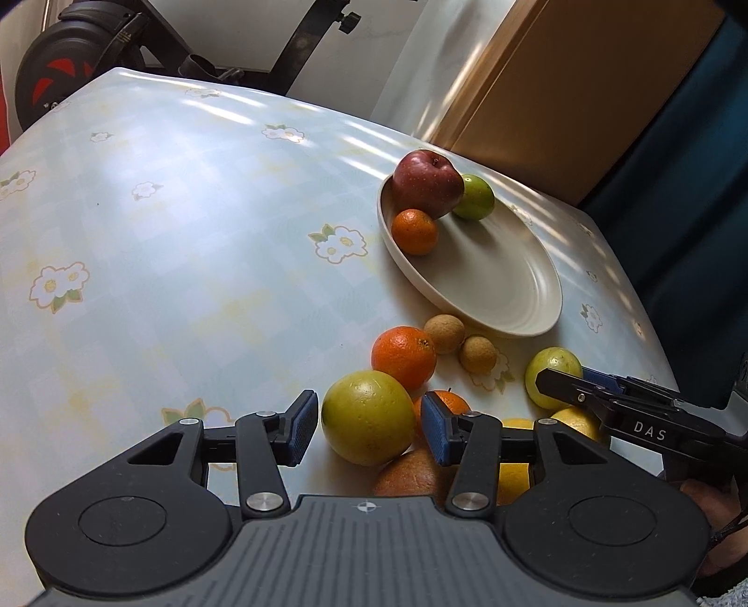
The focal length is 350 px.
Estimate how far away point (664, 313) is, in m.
0.47
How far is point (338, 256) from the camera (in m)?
0.25
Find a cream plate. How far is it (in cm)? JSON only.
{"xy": [489, 272], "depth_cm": 30.8}
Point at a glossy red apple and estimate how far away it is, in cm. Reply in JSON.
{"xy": [427, 184], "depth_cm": 25.9}
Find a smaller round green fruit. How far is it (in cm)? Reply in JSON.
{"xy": [476, 203], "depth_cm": 31.7}
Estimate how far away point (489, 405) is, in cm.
23.1
